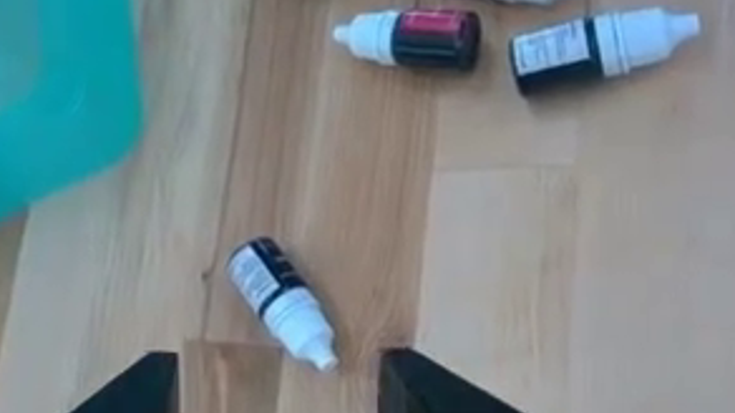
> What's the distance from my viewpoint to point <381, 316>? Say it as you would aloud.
Twenty-six centimetres
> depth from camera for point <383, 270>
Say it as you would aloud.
Twenty-six centimetres
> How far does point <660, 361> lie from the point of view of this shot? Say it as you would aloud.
Twenty-three centimetres
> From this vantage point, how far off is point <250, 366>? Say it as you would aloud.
Twenty-seven centimetres
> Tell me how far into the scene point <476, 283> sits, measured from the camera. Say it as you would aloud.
Twenty-five centimetres
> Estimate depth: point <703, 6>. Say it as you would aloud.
Twenty-six centimetres
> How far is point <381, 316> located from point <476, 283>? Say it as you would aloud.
Three centimetres
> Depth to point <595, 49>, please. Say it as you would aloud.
Twenty-five centimetres
